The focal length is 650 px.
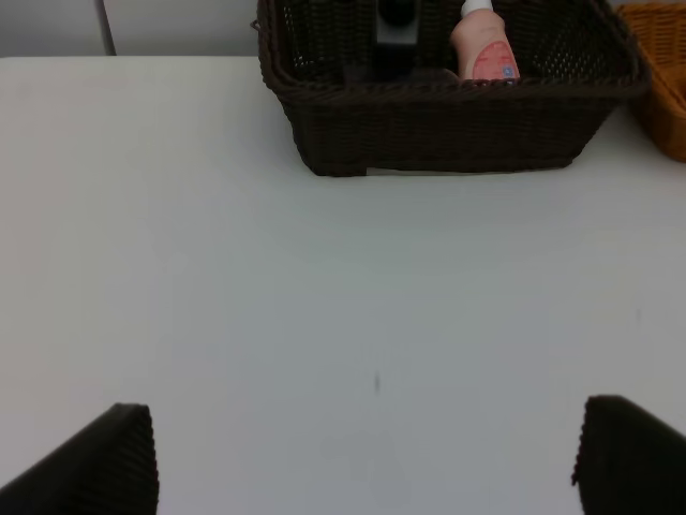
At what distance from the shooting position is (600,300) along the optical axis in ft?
1.574

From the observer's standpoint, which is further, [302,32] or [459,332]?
[302,32]

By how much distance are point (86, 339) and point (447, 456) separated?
24.4 cm

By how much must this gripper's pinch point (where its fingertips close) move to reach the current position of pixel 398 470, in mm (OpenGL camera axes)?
(26, -93, -264)

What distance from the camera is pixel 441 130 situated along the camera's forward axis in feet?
1.639

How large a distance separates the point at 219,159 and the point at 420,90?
0.187 metres

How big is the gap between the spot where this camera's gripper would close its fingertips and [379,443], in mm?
286

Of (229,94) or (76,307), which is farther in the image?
(229,94)

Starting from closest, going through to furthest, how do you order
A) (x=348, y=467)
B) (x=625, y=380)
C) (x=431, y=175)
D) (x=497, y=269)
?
(x=348, y=467) → (x=625, y=380) → (x=497, y=269) → (x=431, y=175)

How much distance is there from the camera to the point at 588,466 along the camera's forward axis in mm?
118

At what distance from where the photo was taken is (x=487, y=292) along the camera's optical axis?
1.569 ft

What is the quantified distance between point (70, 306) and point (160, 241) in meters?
0.078

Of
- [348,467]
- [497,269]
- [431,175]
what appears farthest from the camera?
[431,175]

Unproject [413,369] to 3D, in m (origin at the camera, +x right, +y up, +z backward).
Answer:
(0.043, -0.072, -0.433)

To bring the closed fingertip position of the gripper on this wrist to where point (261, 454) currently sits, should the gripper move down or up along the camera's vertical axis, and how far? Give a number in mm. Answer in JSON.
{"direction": "down", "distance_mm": 84}

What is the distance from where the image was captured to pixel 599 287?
0.488 meters

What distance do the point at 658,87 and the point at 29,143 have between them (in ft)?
1.739

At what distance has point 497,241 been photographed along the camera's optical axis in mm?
511

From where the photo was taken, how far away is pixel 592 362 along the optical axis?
0.446m

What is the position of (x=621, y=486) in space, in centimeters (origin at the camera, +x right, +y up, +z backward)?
(4.4, -3.6, -10.6)

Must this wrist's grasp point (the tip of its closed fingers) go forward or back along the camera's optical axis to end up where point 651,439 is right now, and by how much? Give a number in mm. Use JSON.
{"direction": "back", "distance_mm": 24}

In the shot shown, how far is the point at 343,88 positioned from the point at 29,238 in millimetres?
254

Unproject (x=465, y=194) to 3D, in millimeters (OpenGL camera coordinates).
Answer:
(97, 56, -543)

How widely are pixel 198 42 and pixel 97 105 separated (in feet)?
0.425

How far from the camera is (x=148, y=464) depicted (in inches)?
4.64

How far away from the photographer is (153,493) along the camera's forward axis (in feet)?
0.396
